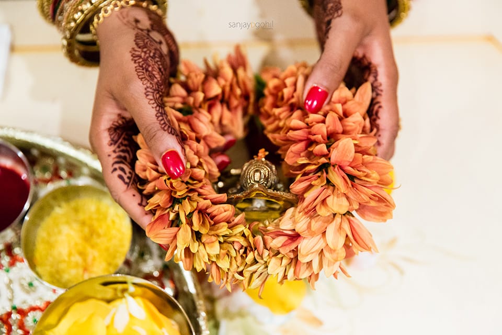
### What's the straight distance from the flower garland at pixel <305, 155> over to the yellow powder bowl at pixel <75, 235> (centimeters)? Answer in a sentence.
The estimated distance from the yellow powder bowl at pixel <75, 235> to the flower garland at pixel <305, 155> is 20.2 cm.

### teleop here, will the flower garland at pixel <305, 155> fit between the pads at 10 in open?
yes

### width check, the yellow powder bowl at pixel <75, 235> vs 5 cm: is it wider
yes

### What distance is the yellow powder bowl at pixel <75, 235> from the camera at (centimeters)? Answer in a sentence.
Seen from the camera, the yellow powder bowl at pixel <75, 235> lies at a depth of 43.0 cm.

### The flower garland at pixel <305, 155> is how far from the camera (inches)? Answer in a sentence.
The z-distance from the camera to the flower garland at pixel <305, 155> is 13.5 in.

